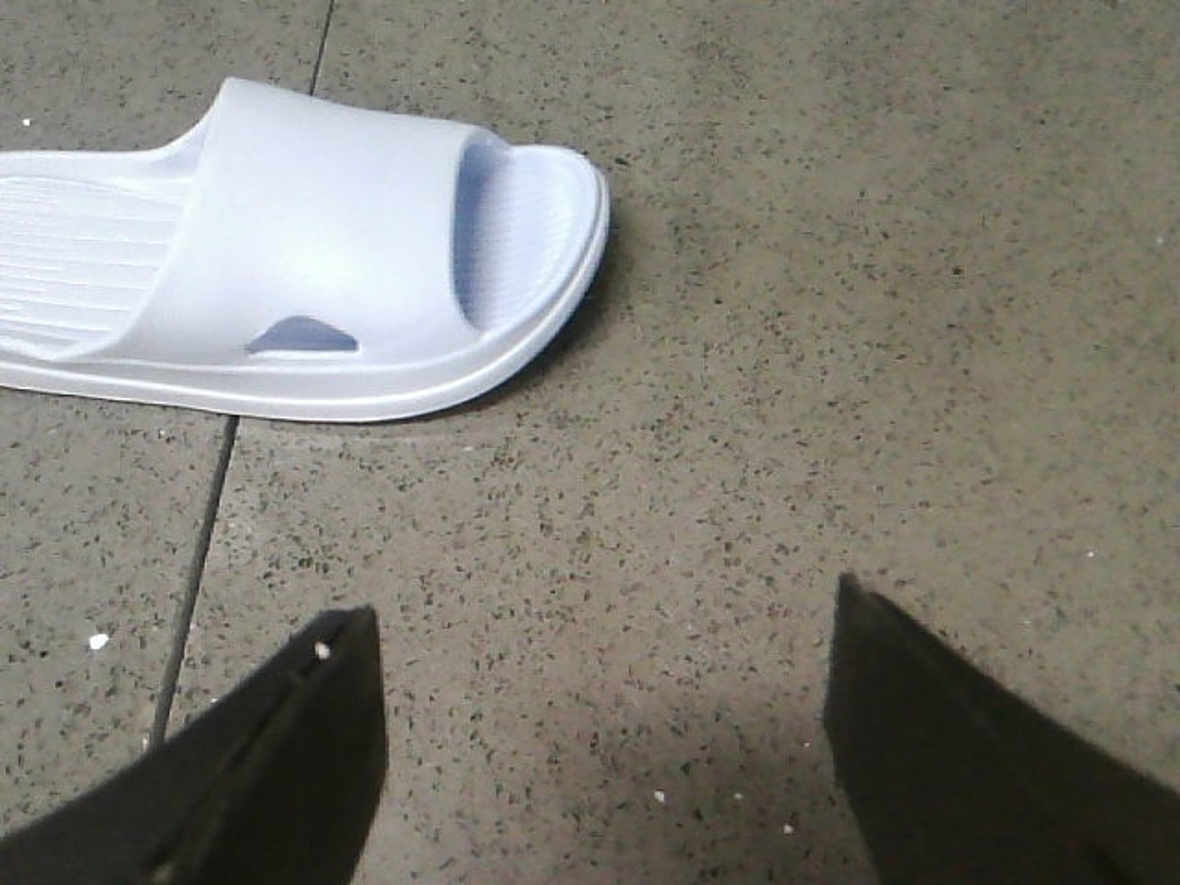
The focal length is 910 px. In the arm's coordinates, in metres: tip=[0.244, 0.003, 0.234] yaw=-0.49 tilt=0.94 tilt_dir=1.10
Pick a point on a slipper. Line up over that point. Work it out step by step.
Slipper: pixel (314, 259)
Going straight down, the gripper lands at: (627, 838)
Gap right in the image: about -0.083 m
Gap up in the image: about 0.147 m
Image right, in the arm's axes = (cos(yaw), sin(yaw)) = (cos(-0.49), sin(-0.49)) = (0.882, -0.471)
Image up, in the arm's axes = (-sin(yaw), cos(yaw)) = (0.471, 0.882)
Move = gap right * image right + gap up * image up = -0.083 * (0.882, -0.471) + 0.147 * (0.471, 0.882) = (-0.004, 0.169) m
Goal = tip + move = (0.244, 0.003) + (-0.004, 0.169) = (0.240, 0.172) m
Distance to move = sqrt((-0.004)^2 + 0.169^2) = 0.169 m
Already lined up (within 0.02 m)? 0.169 >= 0.02, so no
